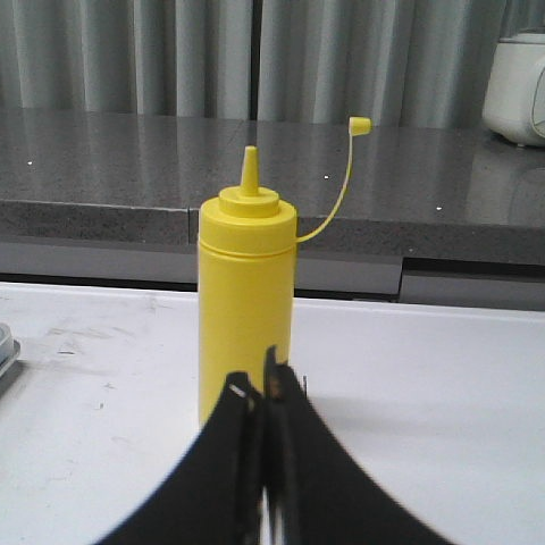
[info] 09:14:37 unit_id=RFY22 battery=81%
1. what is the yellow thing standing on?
a white tabletop
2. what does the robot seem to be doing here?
reaching for a squeeze bottle
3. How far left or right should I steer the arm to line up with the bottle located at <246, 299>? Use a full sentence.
The arm's lateral step to align the jaws with the bottle located at <246, 299> is 7 mm left.
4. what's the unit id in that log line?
the unit id is RFY22.
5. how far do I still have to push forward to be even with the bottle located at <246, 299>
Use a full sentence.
Projected onto the approach axis, the distance from the fingertips to the bottle located at <246, 299> comes to 208 mm.
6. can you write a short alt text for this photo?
a yellow squeeze bottle with its cap hanging open stands on a white surface in front of a dark gripper.
